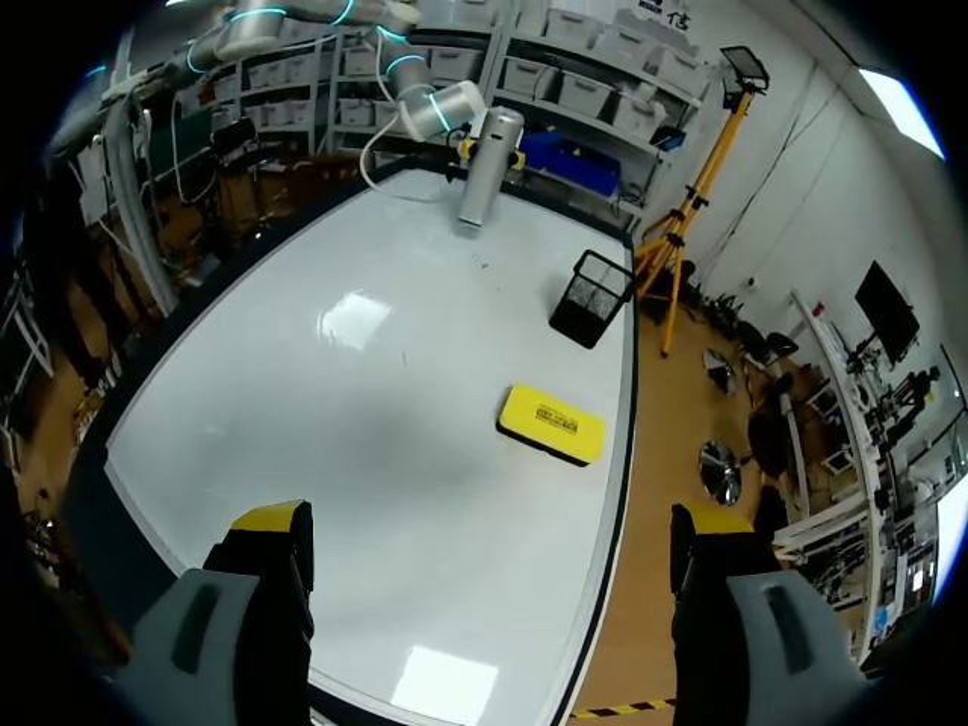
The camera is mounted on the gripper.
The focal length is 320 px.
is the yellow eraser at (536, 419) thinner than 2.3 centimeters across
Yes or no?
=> No
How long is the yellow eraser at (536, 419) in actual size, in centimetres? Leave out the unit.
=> 10.9
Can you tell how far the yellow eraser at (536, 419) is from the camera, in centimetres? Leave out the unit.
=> 31.4
